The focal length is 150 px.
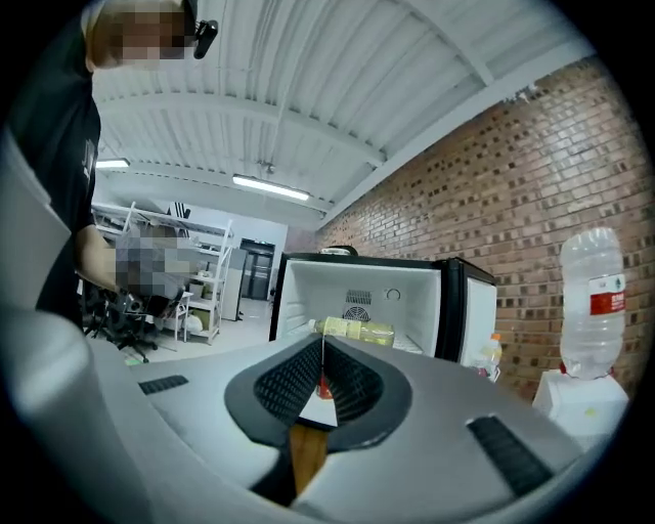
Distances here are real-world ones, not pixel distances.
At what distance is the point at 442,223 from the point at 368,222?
974 millimetres

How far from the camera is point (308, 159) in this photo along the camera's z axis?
2.09 m

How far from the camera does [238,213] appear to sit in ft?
9.72

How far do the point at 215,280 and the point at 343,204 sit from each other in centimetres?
245.3

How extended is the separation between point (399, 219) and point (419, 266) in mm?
1265

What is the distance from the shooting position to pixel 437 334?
0.29 m

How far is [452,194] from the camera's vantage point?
93.5 centimetres

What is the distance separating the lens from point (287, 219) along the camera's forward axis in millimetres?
3343

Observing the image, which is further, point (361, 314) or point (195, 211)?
point (195, 211)

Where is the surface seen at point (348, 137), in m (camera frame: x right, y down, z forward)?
(0.285, -1.465, 1.612)

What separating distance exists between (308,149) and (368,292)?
2.17 m

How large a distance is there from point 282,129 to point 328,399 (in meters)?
2.43

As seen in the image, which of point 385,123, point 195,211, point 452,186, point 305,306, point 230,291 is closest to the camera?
point 305,306

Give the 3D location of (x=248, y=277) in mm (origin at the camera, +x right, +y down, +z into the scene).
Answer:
(-2907, 801, 5432)

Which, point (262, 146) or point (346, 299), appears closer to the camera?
point (346, 299)

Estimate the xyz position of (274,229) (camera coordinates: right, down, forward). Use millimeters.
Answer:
(-1806, -963, 5319)

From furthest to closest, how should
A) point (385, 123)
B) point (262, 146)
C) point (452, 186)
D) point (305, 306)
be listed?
1. point (262, 146)
2. point (385, 123)
3. point (452, 186)
4. point (305, 306)

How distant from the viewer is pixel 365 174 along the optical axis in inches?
89.15

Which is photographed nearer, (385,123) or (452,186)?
(452,186)

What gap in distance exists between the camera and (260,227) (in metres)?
5.13

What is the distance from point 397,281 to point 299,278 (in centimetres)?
30.9

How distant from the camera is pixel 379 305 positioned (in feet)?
1.72

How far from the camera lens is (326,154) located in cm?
196.4
